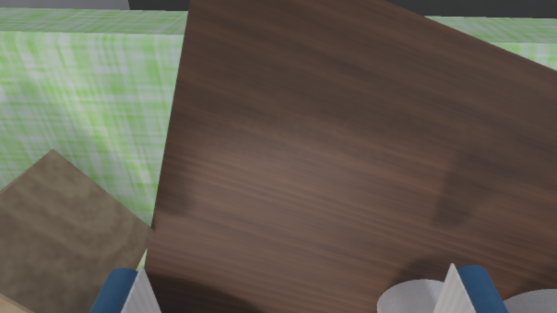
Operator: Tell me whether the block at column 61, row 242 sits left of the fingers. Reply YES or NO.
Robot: YES
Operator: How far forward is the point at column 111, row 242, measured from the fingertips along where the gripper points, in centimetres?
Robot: 1.4 cm
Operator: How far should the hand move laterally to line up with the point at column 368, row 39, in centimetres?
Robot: 1.7 cm right
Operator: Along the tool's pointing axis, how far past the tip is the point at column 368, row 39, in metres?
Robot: 0.025 m
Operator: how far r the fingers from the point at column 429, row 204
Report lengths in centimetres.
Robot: 4.8 cm
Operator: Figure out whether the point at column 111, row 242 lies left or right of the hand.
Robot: Left
